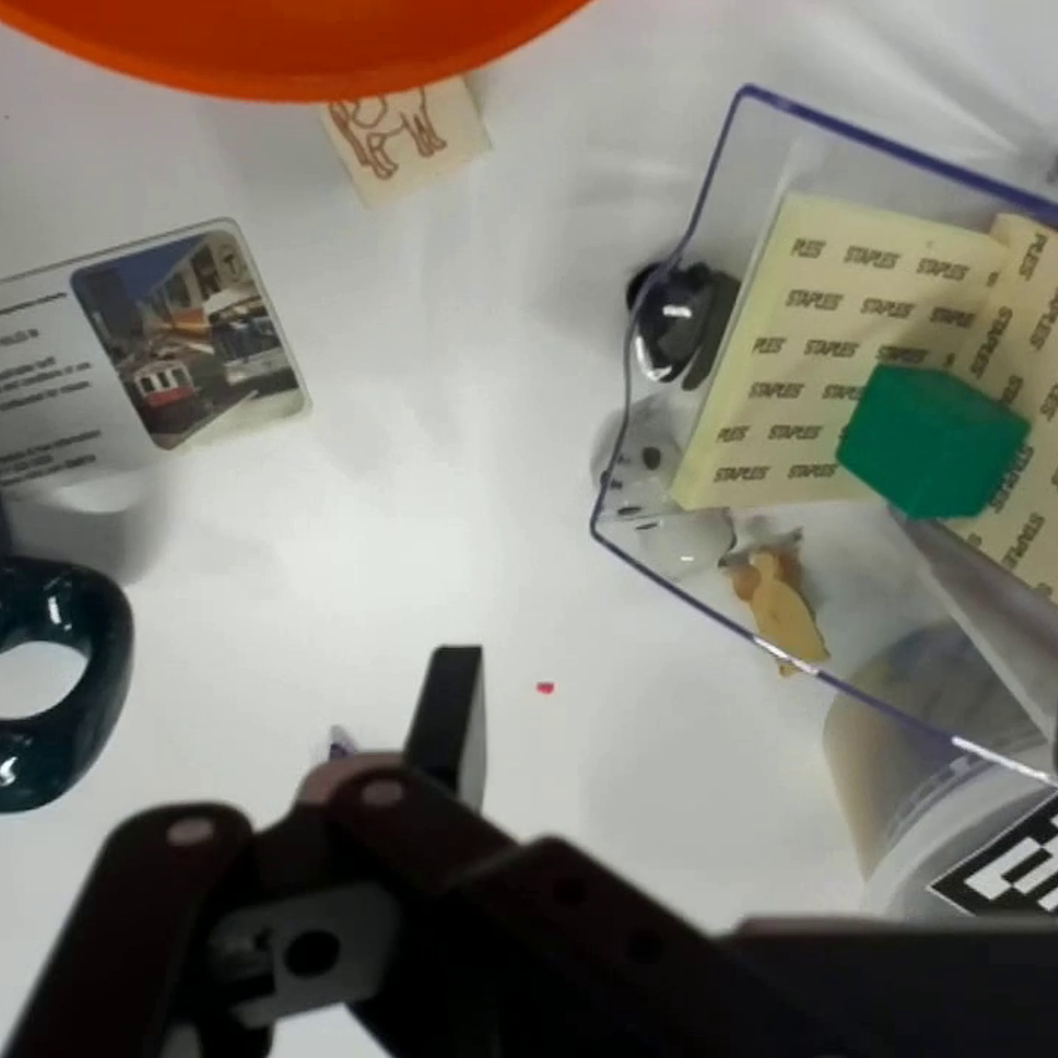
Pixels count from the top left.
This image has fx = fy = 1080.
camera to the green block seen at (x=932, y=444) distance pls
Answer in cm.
About 27.0 centimetres.

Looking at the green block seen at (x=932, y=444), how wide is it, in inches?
That'd be about 1.7 inches.

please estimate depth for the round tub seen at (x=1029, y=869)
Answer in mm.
I'd say 325 millimetres.

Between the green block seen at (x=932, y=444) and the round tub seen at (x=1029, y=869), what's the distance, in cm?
Roughly 14.4 centimetres.

